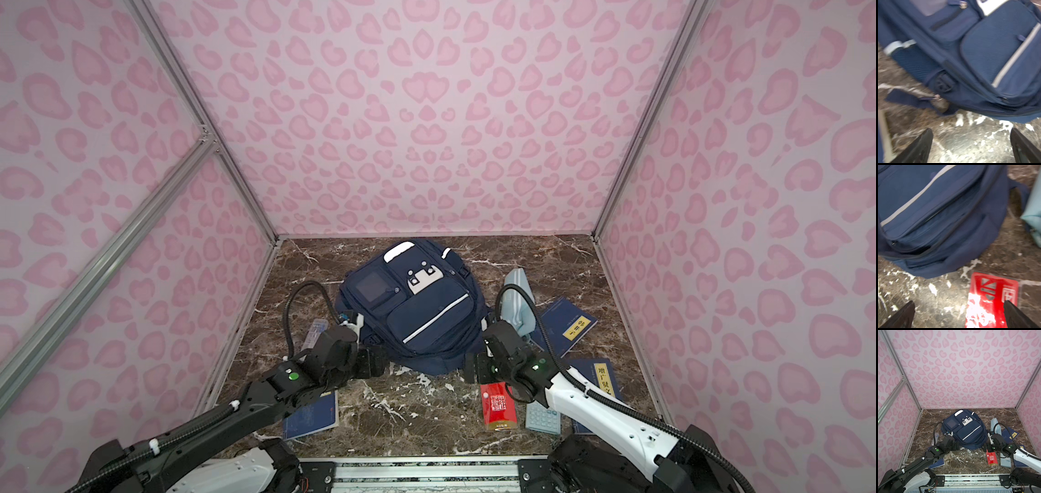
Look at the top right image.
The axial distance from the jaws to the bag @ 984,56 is 12 centimetres.
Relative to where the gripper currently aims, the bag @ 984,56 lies 3 centimetres to the right and 5 centimetres up.
